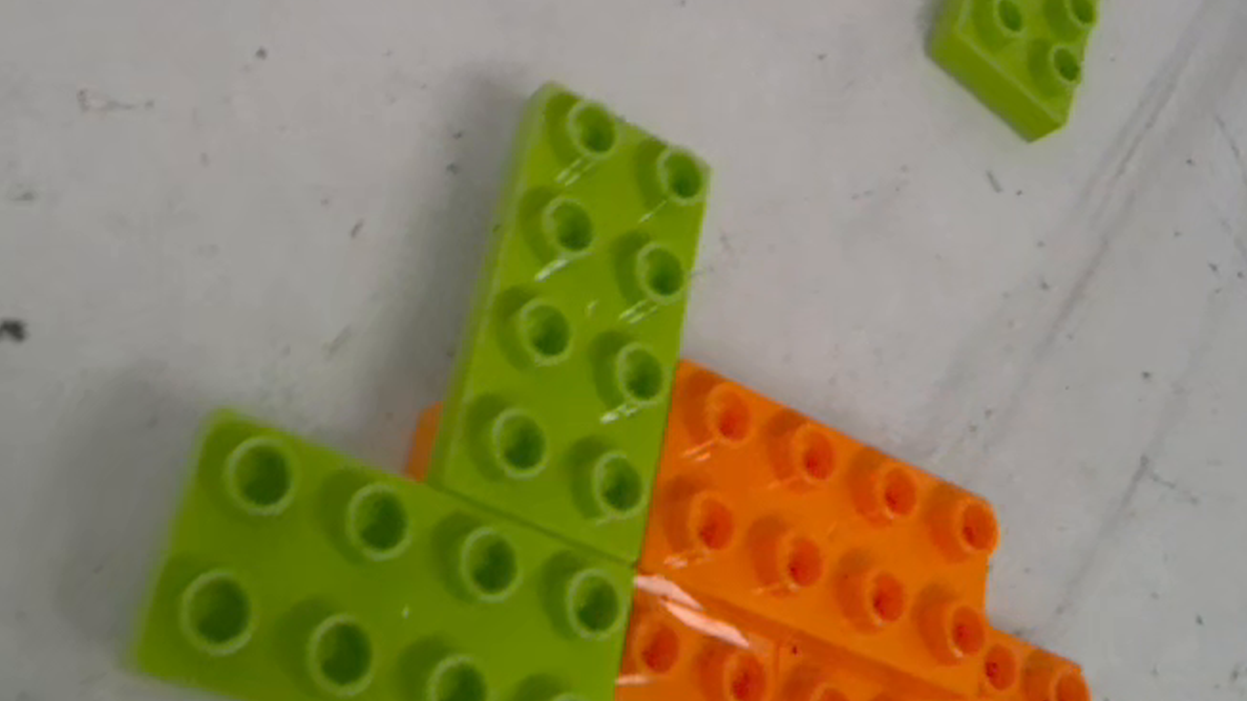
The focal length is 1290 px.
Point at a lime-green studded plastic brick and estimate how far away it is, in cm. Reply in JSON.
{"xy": [359, 604], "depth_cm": 16.1}
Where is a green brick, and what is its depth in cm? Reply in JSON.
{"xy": [577, 318], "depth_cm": 18.7}
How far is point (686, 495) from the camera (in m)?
0.18
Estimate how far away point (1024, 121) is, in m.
0.27
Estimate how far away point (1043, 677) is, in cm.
21.7
